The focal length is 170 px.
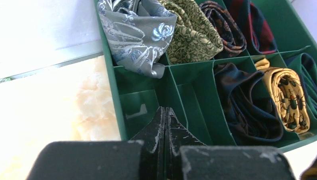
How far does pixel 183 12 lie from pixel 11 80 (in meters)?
0.20

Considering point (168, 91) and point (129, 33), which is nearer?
point (129, 33)

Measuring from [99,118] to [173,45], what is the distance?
11.9 cm

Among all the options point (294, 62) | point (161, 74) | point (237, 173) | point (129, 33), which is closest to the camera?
point (237, 173)

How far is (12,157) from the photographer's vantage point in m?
0.17

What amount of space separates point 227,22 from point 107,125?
19.3 cm

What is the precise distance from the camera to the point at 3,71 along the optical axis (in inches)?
7.79

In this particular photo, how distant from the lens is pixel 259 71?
0.20 metres

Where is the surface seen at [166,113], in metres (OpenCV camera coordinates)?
(0.006, 0.017, 0.131)

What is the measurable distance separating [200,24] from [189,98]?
9.5cm

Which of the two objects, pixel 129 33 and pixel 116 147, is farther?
pixel 129 33

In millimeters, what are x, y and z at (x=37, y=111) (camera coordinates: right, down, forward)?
(-132, 24, 192)

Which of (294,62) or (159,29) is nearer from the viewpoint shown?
(159,29)

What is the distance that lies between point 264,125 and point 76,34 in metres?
0.25

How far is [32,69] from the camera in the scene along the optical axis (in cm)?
20.6

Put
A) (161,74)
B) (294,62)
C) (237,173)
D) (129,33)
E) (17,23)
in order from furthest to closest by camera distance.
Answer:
1. (294,62)
2. (17,23)
3. (161,74)
4. (129,33)
5. (237,173)

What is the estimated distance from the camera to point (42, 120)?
7.48 inches

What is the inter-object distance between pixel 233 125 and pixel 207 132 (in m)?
0.04

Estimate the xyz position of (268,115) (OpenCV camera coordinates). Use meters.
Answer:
(0.123, 0.028, 0.186)

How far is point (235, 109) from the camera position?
0.20 metres

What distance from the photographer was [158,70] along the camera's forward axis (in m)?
0.16

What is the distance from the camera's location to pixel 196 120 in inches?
8.80

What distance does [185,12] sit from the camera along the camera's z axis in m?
0.19
